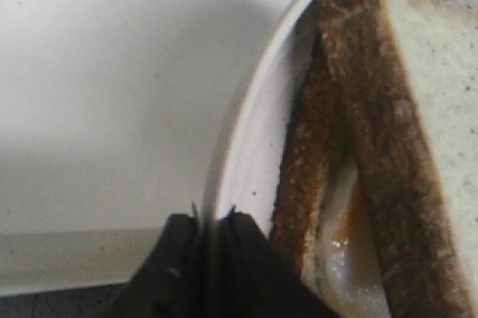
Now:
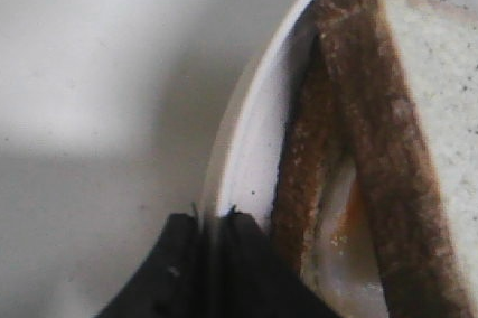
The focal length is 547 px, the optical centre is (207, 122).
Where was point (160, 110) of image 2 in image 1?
[170, 20]
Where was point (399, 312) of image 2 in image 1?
moved
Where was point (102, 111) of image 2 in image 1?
[130, 14]
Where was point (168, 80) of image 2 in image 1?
[175, 1]
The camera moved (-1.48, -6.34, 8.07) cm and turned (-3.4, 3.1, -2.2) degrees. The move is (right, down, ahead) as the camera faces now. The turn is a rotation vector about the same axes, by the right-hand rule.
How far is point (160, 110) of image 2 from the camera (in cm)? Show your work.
Match in image 1: (170, 20)
Lens distortion: small
Corrected for the turn = (170, 20) rotated by (3.4, -3.1, 2.2) degrees = (144, -17)
Parallax in y = -17 - 110 = -127 px
Pixels from centre = -17 - 122 = -139 px
Depth = (focal length × move down - pixels from centre × move ahead) / parallax = (547 × (-6.34) - (-139) × 8.07) / (-127) = (-3467.98 - (-1121.73)) / (-127) = -2346.25 / (-127) = 18.5 cm
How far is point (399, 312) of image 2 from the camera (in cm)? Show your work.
Match in image 1: it moved, so can't triangulate
Depth ≈ 12.8 cm
